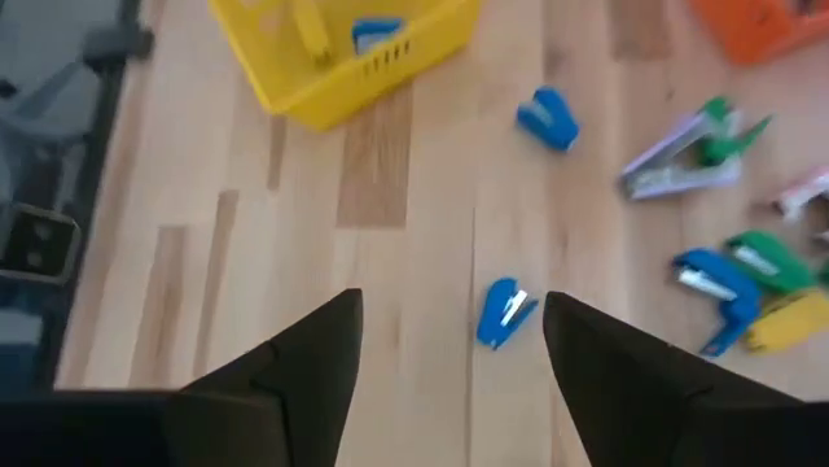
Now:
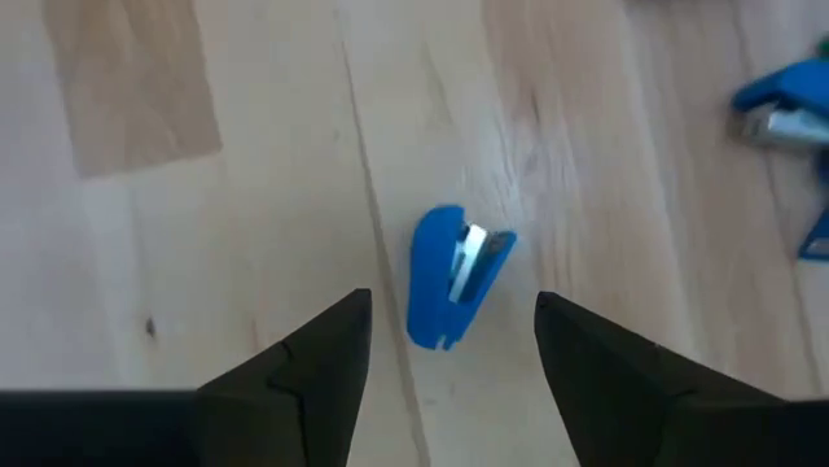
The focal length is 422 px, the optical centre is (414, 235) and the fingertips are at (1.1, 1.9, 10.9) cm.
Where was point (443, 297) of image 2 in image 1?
[497, 322]
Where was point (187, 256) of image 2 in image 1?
[376, 278]
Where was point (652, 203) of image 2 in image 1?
[619, 305]
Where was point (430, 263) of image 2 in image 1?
[494, 305]
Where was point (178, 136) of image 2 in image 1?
[385, 214]
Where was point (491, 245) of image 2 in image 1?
[528, 304]
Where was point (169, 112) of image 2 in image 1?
[385, 203]
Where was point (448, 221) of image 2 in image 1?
[507, 286]
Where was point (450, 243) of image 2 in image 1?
[506, 296]
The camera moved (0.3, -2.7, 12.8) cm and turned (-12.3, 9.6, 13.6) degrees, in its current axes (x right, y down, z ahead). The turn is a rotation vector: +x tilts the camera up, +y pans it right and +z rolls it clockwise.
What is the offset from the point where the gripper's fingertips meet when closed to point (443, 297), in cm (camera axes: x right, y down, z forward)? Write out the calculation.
Match in image 1: (497, 322)
Lens distortion: small
With the camera's turn undone = (497, 322) rotated by (12.3, -9.6, -13.6) degrees = (432, 217)
Disparity in y = 217 - 297 = -80 px
Pixels from centre = 217 - 235 = -18 px
Depth = (focal length · move down - pixels from centre · move ahead) / disparity = (422 · (-2.7) - (-18) · 12.8) / (-80) = (-1139.4 - (-230.4)) / (-80) = -909 / (-80) = 11.4 cm
Right of the camera = (x - centre x) · depth / focal length = (443 - 414) · 11.4 / 422 = 0.8 cm
Down from the camera = (y - centre y) · depth / focal length = (297 - 235) · 11.4 / 422 = 1.7 cm
Offset = (right, down, depth) - fingertips = (0.8, 1.7, 11.4) - (1.1, 1.9, 10.9) = (-0.3, -0.2, 0.5) cm
Would closing now pinch that exact spot? maybe
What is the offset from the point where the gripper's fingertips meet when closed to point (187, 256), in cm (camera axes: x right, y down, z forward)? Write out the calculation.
Match in image 1: (376, 278)
Lens distortion: small
With the camera's turn undone = (376, 278) rotated by (12.3, -9.6, -13.6) degrees = (304, 204)
Disparity in x = 304 - 187 = 117 px
Pixels from centre = 304 - 414 = -110 px
Depth = (focal length · move right - pixels from centre · move ahead) / disparity = (422 · 0.3 - (-110) · 12.8) / 117 = (126.6 - (-1408)) / 117 = 1534.6 / 117 = 13.1 cm
Right of the camera = (x - centre x) · depth / focal length = (187 - 414) · 13.1 / 422 = -7.0 cm
Down from the camera = (y - centre y) · depth / focal length = (256 - 235) · 13.1 / 422 = 0.7 cm
Offset = (right, down, depth) - fingertips = (-7.0, 0.7, 13.1) - (1.1, 1.9, 10.9) = (-8.1, -1.2, 2.2) cm
Would closing now pinch that exact spot? no
